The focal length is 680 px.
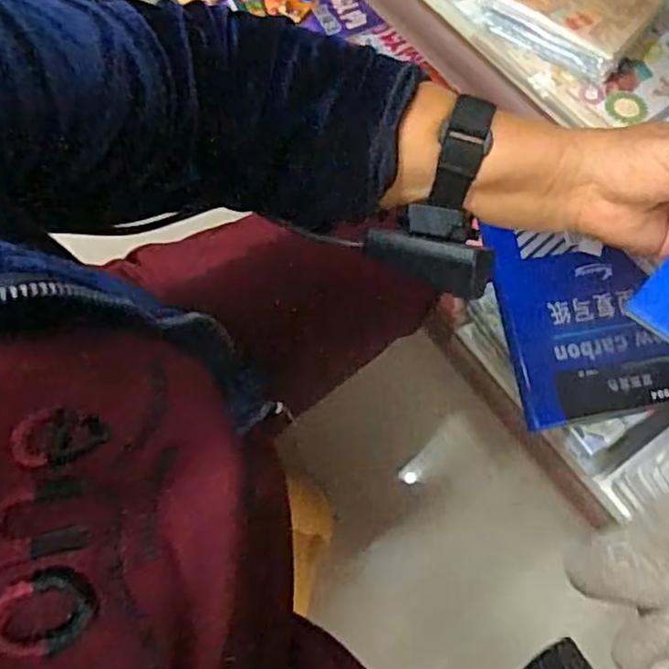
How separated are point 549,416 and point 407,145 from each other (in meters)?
0.356

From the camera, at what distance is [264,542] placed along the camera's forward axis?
0.476 metres

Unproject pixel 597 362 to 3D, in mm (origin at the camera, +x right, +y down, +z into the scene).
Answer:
(248, 27, 614)

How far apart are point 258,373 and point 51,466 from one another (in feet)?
1.214

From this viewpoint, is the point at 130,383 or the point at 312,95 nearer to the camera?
the point at 130,383

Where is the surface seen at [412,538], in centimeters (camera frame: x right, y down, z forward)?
(10.3, 24.8, 86.8)

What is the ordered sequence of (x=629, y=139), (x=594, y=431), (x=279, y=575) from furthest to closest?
1. (x=594, y=431)
2. (x=279, y=575)
3. (x=629, y=139)

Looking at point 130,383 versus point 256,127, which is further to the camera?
point 256,127

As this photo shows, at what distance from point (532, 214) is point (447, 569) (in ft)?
1.921

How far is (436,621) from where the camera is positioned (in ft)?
2.663

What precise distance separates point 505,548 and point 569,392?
281 millimetres

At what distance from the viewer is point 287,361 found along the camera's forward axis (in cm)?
63.3

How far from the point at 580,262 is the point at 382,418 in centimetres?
36.9

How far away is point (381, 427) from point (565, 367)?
0.350 metres

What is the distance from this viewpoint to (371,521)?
2.938 ft

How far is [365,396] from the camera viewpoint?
3.071 feet

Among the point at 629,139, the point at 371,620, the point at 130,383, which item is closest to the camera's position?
the point at 130,383

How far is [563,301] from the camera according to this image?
0.643 m

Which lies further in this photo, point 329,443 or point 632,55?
point 329,443

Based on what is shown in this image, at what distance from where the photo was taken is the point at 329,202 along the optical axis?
1.280 feet

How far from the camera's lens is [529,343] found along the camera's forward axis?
629 millimetres

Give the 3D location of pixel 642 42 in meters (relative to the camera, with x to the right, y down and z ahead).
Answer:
(0.250, -0.237, 0.497)

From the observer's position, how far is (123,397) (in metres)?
0.266
